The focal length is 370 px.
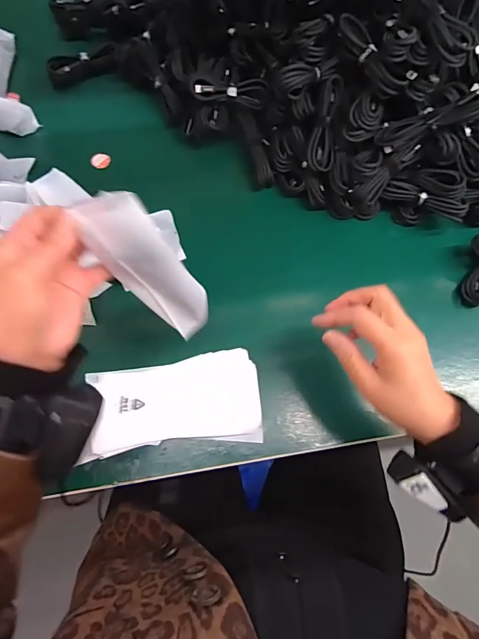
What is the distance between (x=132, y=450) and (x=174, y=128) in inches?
17.00

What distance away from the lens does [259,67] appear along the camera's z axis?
502 mm

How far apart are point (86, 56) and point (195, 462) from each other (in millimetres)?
574

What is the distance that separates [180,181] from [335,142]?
210mm

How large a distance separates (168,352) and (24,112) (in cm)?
36.9

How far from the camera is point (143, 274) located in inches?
11.64

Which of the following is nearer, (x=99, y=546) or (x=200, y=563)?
(x=200, y=563)

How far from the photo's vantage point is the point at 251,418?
0.403 m

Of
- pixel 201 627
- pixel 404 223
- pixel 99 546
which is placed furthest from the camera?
pixel 404 223

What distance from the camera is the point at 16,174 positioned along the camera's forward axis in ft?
1.537

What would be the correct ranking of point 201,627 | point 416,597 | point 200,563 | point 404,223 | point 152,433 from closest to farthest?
point 201,627 → point 416,597 → point 200,563 → point 152,433 → point 404,223

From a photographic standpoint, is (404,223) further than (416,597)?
Yes

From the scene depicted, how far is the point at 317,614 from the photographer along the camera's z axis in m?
0.233

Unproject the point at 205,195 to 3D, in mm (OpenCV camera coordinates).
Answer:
(-46, -171, 514)

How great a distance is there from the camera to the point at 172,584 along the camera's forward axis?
26.8 cm

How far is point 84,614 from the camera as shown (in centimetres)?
24.5

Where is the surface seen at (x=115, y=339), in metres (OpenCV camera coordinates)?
(-0.152, 0.025, 0.457)

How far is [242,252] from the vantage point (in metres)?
0.527

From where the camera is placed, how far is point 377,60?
16.34 inches

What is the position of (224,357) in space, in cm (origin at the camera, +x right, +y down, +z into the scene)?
(-1.7, 4.3, 42.4)

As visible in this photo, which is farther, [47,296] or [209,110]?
[209,110]

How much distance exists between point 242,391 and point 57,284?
0.225 metres

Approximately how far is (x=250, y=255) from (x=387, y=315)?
25.2cm
